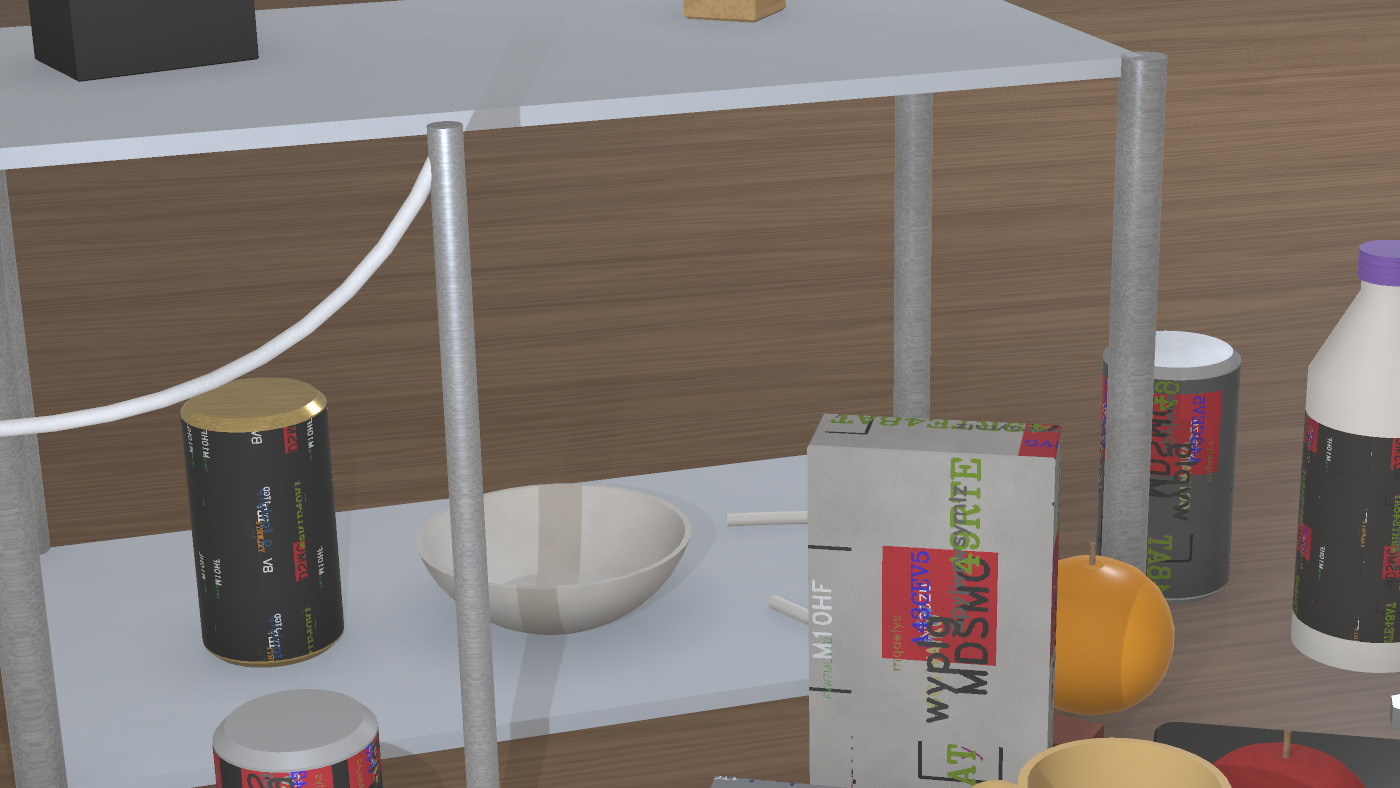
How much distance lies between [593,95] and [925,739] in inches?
11.51

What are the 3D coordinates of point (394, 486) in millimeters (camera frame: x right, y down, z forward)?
(-172, 52, 1335)

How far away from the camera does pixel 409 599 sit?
1.166 metres

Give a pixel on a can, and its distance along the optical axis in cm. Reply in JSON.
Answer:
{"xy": [1187, 464], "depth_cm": 113.2}

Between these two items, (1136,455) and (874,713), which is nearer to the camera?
(874,713)

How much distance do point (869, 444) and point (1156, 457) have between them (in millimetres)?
273

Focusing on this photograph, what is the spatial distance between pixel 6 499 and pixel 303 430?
165mm

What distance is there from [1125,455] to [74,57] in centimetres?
49.5

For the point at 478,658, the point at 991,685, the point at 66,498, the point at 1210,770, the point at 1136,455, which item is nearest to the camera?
the point at 1210,770

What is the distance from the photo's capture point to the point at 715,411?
1.443 m

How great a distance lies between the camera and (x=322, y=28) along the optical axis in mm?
1131

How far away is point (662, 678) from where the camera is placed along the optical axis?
1076mm

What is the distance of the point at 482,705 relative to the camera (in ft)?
2.826

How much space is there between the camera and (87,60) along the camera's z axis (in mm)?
1019

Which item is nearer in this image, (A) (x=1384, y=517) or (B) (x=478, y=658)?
(B) (x=478, y=658)

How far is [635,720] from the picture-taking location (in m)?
1.054

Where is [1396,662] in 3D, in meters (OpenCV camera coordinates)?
(0.318, 0.122, 1.082)

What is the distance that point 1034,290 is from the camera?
1.671 metres
